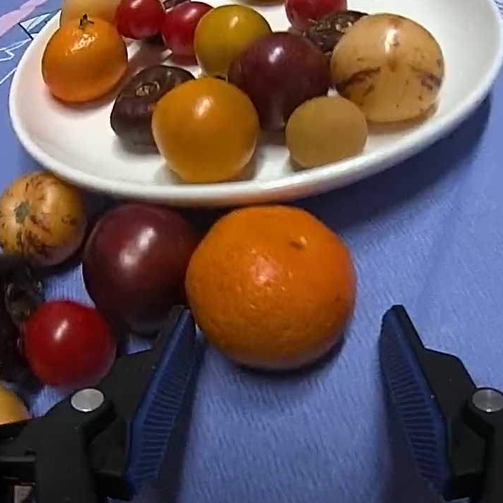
Prompt: If a detector's box slid from the orange at (271, 280) onto the red tomato at (70, 344) by mistake, did it slide right or left?
Response: left

Prompt: If the robot pushed the red tomato at (70, 344) sideways toward the orange at (271, 280), would it push to the right or left, as seen by the camera?
Response: right

